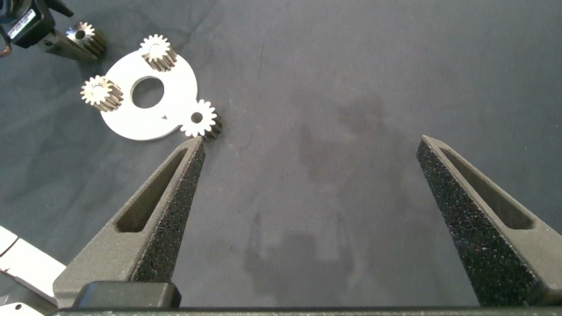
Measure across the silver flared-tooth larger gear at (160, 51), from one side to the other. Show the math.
Actual span ≈ 3.9 cm
Edge pixels: (146, 61), (171, 45)
Apparent span = sqrt((171 - 146)^2 + (61 - 45)^2) = 30 px
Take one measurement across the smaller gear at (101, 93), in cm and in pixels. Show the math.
Actual span ≈ 3.9 cm
Edge pixels: (95, 106), (109, 80)
Apparent span = sqrt((109 - 95)^2 + (106 - 80)^2) = 30 px
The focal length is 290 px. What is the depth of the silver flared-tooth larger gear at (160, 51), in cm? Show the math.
Depth = focal length * actual span / apparent span = 290 * 3.9 / 30 = 37.7 cm
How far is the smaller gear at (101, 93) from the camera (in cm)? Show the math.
Depth = focal length * actual span / apparent span = 290 * 3.9 / 30 = 37.7 cm
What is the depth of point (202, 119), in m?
0.39
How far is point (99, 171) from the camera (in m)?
0.39
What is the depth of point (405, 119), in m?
0.39
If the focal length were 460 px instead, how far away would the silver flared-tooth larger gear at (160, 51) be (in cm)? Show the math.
Depth = focal length * actual span / apparent span = 460 * 3.9 / 30 = 59.8 cm
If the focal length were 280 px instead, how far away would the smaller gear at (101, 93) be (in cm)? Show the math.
Depth = focal length * actual span / apparent span = 280 * 3.9 / 30 = 36.4 cm
